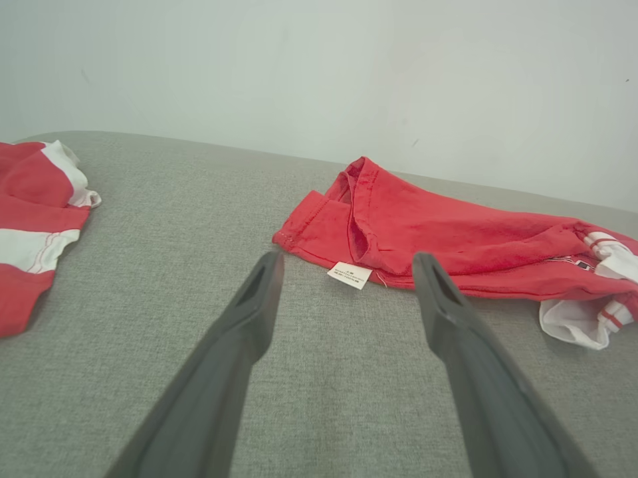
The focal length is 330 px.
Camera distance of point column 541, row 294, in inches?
9
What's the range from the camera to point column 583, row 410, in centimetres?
18
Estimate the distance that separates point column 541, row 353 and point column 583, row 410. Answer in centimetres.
4
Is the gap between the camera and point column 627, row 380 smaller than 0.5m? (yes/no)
yes
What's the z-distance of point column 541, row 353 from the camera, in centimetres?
21
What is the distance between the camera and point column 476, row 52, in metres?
0.56
